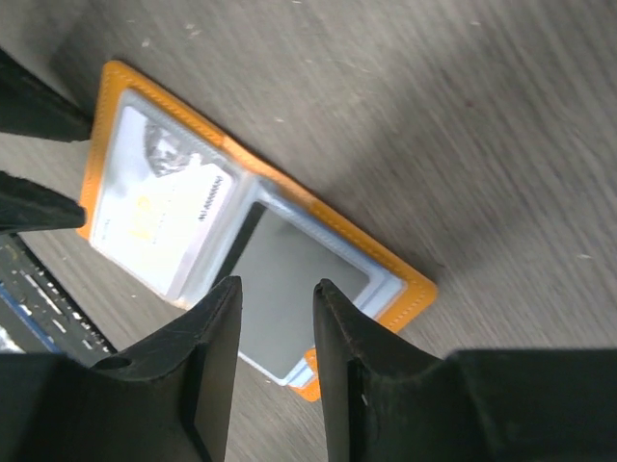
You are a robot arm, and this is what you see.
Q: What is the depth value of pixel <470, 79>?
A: The camera is 12.4 centimetres from pixel <470, 79>.
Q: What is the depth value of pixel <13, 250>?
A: The camera is 26.6 centimetres from pixel <13, 250>.
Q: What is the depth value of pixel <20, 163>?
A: The camera is 22.0 centimetres from pixel <20, 163>.
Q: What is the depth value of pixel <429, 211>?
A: The camera is 14.8 centimetres from pixel <429, 211>.
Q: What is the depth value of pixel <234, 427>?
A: The camera is 26.5 centimetres from pixel <234, 427>.
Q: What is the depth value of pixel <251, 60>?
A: The camera is 14.5 centimetres from pixel <251, 60>.
